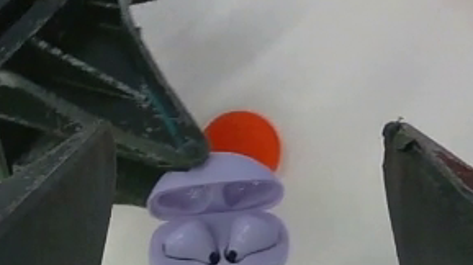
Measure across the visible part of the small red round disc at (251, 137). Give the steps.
Real span ≈ 4.6 cm
Edge pixels: (208, 123), (282, 147)
Span in the image = √((282 − 208)² + (147 − 123)²) = 78 px
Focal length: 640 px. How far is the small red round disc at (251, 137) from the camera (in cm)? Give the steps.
Distance = focal length × real span / span in the image = 640 × 4.6 / 78 = 37.7 cm
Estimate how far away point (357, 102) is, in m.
0.404
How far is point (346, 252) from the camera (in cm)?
35.3
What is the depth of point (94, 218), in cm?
13.1
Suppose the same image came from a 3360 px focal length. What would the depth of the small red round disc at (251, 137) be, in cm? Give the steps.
Distance = focal length × real span / span in the image = 3360 × 4.6 / 78 = 198.2 cm
